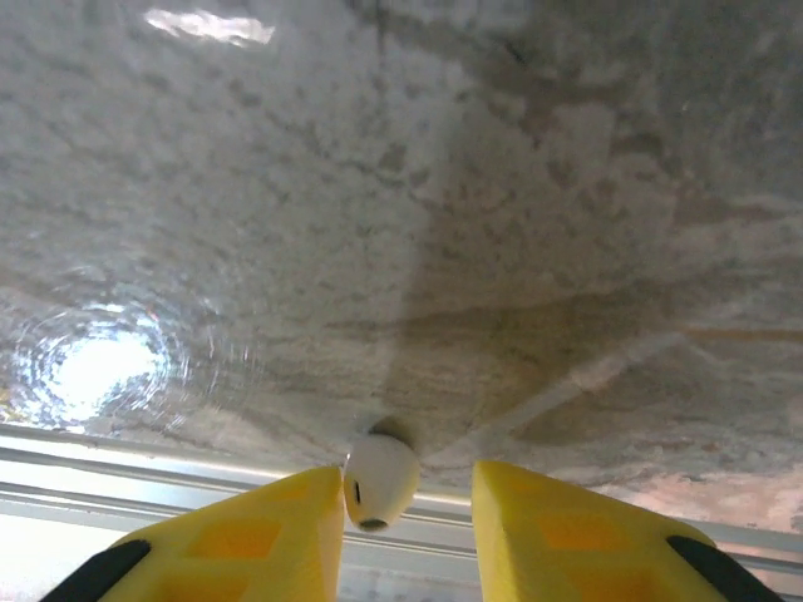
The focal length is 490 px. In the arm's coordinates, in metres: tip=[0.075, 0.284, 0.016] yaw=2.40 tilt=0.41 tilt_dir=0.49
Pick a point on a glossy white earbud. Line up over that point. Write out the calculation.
Glossy white earbud: at (383, 469)
Where the gripper would land: (408, 487)
Gap right in the image ≈ -0.005 m
Gap up in the image ≈ 0.006 m
Image right, in the arm's axes = (cos(yaw), sin(yaw)) = (cos(2.40), sin(2.40)) = (-0.737, 0.675)
Image up, in the arm's axes = (-sin(yaw), cos(yaw)) = (-0.675, -0.737)
Move = gap right · image right + gap up · image up = -0.005 · (-0.737, 0.675) + 0.006 · (-0.675, -0.737) = (0.000, -0.008) m
New position = tip + move = (0.075, 0.284) + (0.000, -0.008) = (0.075, 0.276) m
Length of the move = √(0.000² + (-0.008)²) = 0.008 m
Lined up before the move (within 0.02 m)? 0.008 < 0.02, so yes
